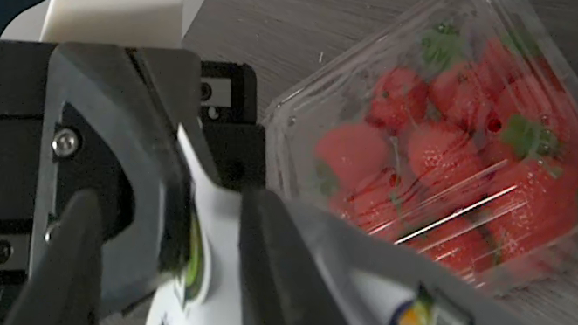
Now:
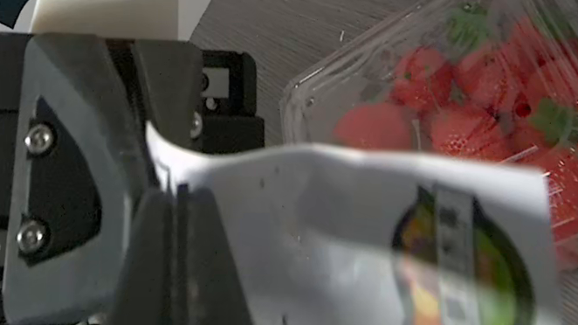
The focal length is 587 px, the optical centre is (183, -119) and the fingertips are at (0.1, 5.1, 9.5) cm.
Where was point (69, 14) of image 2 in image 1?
[81, 24]
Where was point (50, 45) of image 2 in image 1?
[73, 52]
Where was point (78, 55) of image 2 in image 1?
[101, 61]
